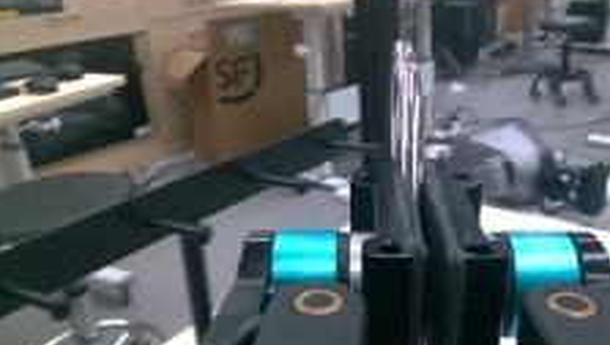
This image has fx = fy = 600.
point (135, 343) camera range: 1.4 meters
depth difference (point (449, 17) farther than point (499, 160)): 2.1 meters
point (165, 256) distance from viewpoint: 2.0 meters
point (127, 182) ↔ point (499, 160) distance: 1.2 meters
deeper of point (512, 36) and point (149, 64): point (512, 36)
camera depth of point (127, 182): 1.2 meters
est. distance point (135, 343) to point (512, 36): 4.0 meters
